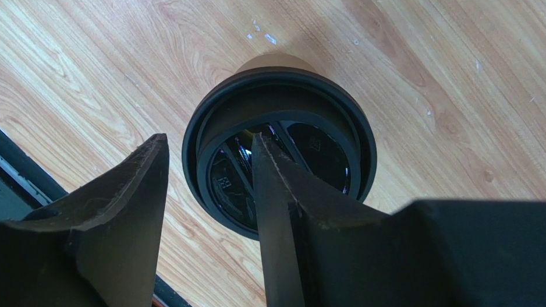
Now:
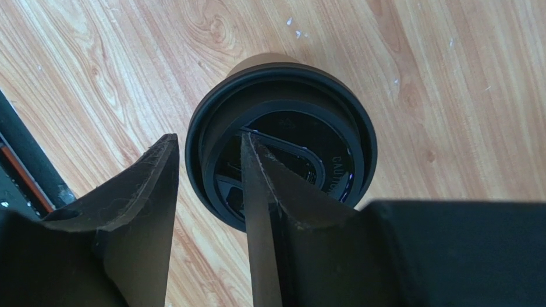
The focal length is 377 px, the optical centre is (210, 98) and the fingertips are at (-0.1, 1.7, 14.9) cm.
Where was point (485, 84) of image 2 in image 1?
[527, 96]
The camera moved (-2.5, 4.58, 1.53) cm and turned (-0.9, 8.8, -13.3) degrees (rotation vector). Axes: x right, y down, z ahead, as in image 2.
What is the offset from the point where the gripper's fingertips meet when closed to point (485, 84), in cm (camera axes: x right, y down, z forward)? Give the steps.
Match in image 1: (527, 96)
Lens distortion: small
Corrected for the turn = (527, 96) rotated by (0.9, -8.8, 13.3) degrees = (433, 150)
Shift in y = 150 - 84 = 66 px
Pixels from centre = 150 - 98 = 52 px
Depth = (focal length * move down - pixels from centre * move ahead) / shift = (377 * 4.58 - 52 * 1.53) / 66 = (1726.66 - 79.56) / 66 = 1647.1 / 66 = 25.0 cm
Right of the camera ≈ 18.5 cm
Down from the camera ≈ -1.0 cm
From the fingertips = (right, down, depth) - fingertips = (18.5, -1.0, 25.0) - (-0.1, 1.7, 14.9) = (18.6, -2.7, 10.1) cm
Would closing now pinch that exact spot? no
